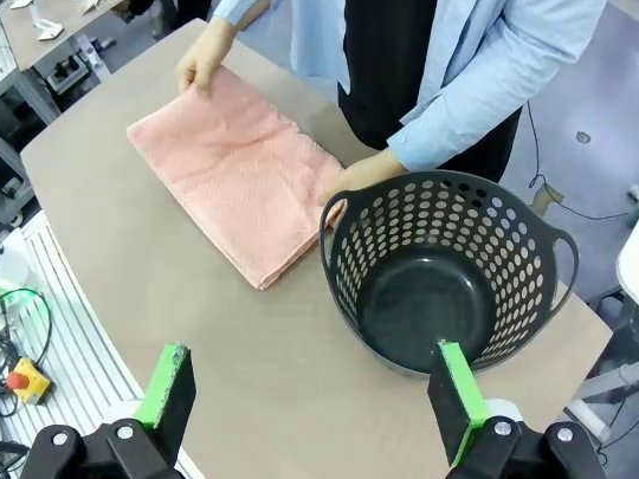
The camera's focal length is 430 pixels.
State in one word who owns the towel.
Unknown
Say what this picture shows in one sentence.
A person in a light blue shirt holds a folded pink towel on a table beside a dark perforated basket, with two green-tipped robot grippers in the foreground.
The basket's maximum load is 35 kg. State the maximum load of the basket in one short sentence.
The basket's maximum load is 35 kg.
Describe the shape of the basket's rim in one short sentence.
The basket's rim is round.
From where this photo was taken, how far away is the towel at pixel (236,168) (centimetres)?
73.2 cm
